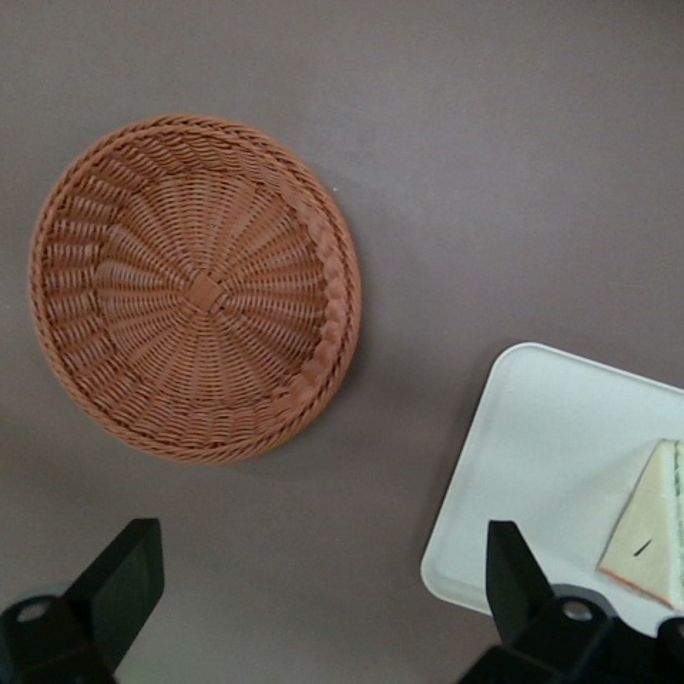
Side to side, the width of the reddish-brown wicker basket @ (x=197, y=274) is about 0.290 meters.
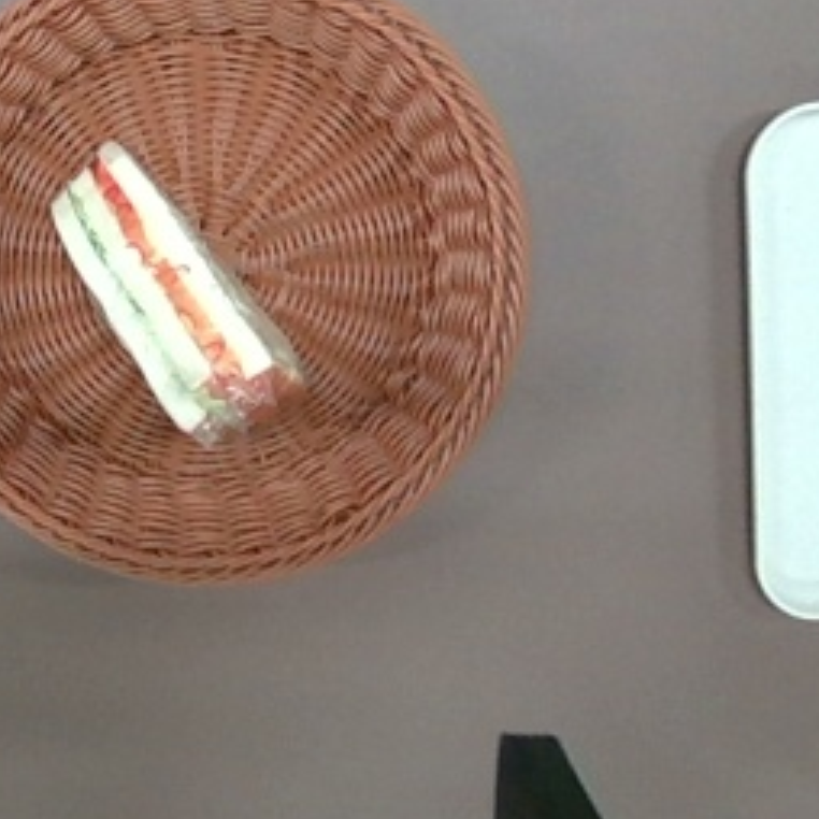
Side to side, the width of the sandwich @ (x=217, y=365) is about 0.054 meters.
